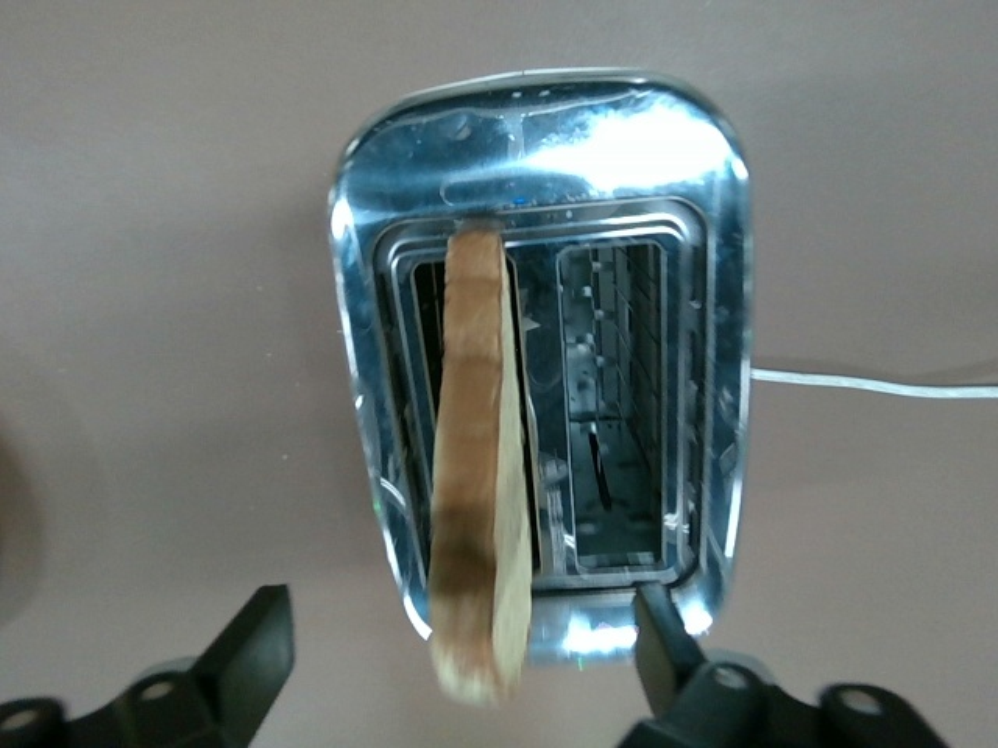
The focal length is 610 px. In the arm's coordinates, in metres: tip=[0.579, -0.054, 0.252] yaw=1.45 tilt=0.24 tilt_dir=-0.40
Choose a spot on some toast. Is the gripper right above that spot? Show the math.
Toast: pixel (474, 452)
Spot straight below the gripper: (465, 584)
Error right in the image ≈ 0.001 m
Error up in the image ≈ 0.030 m
Image right, in the arm's axes = (cos(yaw), sin(yaw)) = (cos(1.45), sin(1.45)) = (0.121, 0.993)
Image up, in the arm's axes = (-sin(yaw), cos(yaw)) = (-0.993, 0.121)
Move = error right × image right + error up × image up = 0.001 × (0.121, 0.993) + 0.030 × (-0.993, 0.121) = (-0.030, 0.005) m
Target = tip + move = (0.579, -0.054) + (-0.030, 0.005) = (0.549, -0.049) m
Distance to move = √((-0.030)² + 0.005²) = 0.030 m
Lined up (within 0.02 m)? 0.030 ≥ 0.02, so no
